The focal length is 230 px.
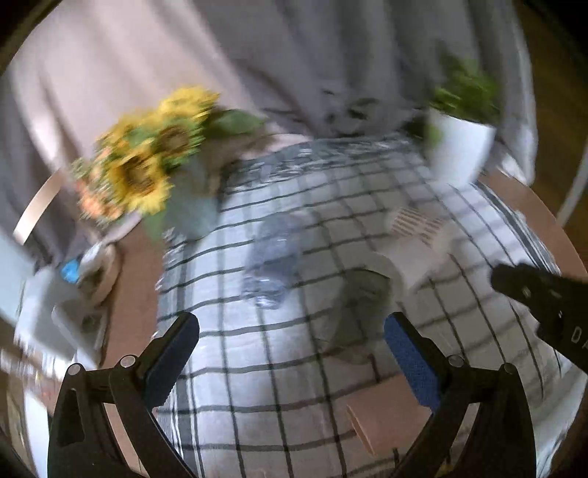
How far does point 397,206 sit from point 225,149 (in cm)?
35.6

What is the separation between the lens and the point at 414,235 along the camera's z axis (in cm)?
28.0

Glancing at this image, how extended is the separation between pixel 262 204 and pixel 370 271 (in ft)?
0.828

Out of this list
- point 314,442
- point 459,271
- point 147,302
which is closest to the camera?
point 314,442

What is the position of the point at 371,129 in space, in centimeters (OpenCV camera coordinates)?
(18.3, -28.6, 46.2)

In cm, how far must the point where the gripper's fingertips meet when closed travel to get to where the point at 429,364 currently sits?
8.3

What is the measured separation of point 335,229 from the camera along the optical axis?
0.379 meters

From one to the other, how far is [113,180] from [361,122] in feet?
1.570

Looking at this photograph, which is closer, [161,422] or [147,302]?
[161,422]

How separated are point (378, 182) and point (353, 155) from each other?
4.56 inches

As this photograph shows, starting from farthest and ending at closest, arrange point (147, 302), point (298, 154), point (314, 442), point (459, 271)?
1. point (298, 154)
2. point (147, 302)
3. point (459, 271)
4. point (314, 442)

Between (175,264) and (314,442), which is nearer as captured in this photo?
(314,442)

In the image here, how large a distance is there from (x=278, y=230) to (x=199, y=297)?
17.5cm

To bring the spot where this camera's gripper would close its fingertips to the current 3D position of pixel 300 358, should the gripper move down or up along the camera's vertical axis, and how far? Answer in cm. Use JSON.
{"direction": "down", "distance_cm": 10.2}

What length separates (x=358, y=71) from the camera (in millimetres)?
339

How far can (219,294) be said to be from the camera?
0.342 m

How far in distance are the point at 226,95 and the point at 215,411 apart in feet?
1.685

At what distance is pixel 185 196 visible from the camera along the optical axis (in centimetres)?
31.9

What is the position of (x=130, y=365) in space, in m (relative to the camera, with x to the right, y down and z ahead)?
(-0.060, 0.042, 0.058)

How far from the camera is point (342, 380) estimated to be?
0.775ft

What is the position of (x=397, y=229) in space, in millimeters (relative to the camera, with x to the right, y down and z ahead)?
(151, -31, 308)

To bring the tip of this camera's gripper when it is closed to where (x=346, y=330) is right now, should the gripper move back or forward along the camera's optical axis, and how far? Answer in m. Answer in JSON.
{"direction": "forward", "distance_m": 0.144}

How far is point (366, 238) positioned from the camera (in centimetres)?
35.5

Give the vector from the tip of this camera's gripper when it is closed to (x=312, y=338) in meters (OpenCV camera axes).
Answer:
(0.024, 0.079, 0.147)

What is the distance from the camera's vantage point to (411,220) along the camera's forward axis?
29.0 centimetres

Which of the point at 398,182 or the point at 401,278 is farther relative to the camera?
the point at 398,182

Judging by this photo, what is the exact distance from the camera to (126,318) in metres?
0.347
